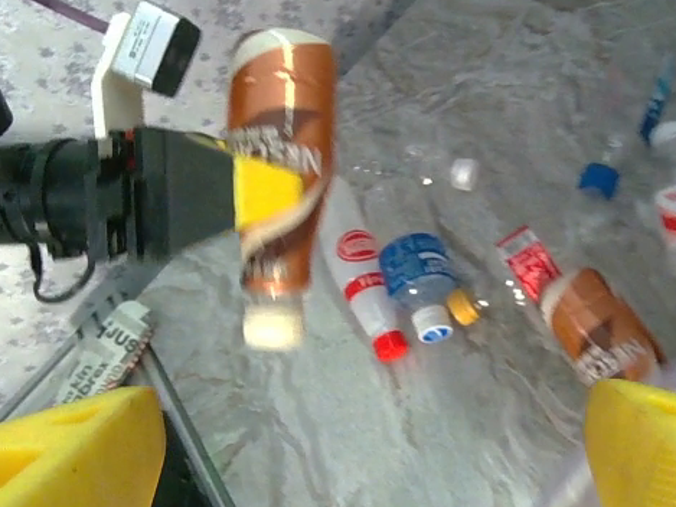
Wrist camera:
[request] How far are you from the white cap seen at x=431, y=320? Measure from the fingertips. [mm] Roughly is fine.
[reply] Around 397mm, I'd say.
[request] How far are you from the red printed label seen at x=525, y=254? Measure from the fingertips. [mm] Roughly is fine.
[reply] Around 382mm, I'd say.
